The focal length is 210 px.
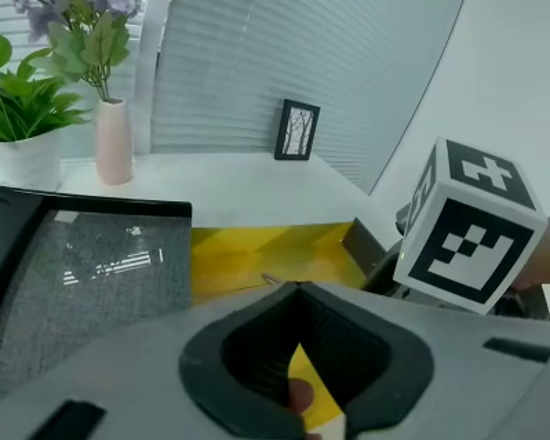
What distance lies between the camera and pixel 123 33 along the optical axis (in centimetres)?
16.6

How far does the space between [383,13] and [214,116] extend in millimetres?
589

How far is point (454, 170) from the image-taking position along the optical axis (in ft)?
0.27

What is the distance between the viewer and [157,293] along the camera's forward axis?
0.484 ft

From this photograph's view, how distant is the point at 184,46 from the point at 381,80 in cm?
63.8

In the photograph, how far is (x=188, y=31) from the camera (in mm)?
266

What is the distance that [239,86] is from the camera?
0.39m

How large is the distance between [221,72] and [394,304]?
1.500ft

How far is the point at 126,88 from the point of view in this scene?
0.28 metres

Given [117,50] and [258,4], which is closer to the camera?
[117,50]

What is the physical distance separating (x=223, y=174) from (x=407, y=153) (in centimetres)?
96.7

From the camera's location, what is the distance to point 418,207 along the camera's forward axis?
0.11 meters

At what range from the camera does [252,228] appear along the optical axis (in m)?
0.24

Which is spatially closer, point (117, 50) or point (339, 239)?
point (117, 50)

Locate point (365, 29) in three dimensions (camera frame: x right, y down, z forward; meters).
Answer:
(0.250, -0.530, 0.401)

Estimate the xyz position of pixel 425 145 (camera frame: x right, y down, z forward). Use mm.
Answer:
(737, -345, 823)

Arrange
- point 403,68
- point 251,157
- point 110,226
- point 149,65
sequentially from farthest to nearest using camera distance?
1. point 403,68
2. point 251,157
3. point 149,65
4. point 110,226
